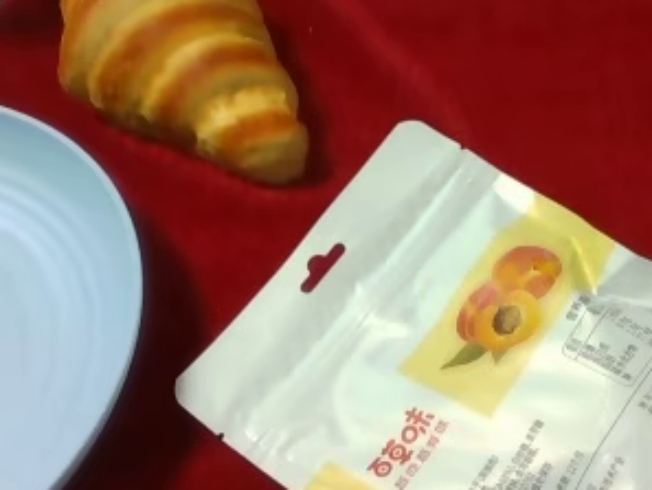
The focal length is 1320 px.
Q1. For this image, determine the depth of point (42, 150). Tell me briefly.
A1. Point (42, 150) lies at roughly 493 mm from the camera.

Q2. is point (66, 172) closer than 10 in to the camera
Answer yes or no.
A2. no

